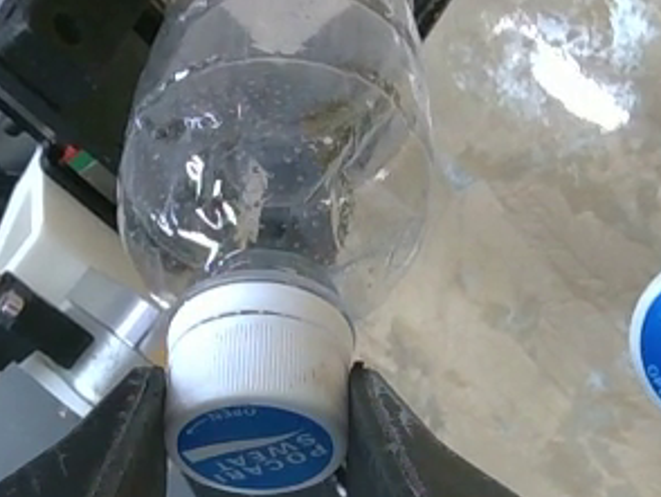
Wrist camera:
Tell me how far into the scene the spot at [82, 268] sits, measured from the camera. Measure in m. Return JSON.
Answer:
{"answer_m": 0.175}
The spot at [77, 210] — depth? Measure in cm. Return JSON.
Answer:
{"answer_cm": 19.8}
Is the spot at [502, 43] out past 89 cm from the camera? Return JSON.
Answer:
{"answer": false}
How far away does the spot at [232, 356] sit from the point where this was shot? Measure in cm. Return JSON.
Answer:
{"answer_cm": 13.2}
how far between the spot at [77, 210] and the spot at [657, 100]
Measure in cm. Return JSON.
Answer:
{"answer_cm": 24.4}
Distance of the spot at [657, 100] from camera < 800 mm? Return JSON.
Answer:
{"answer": true}
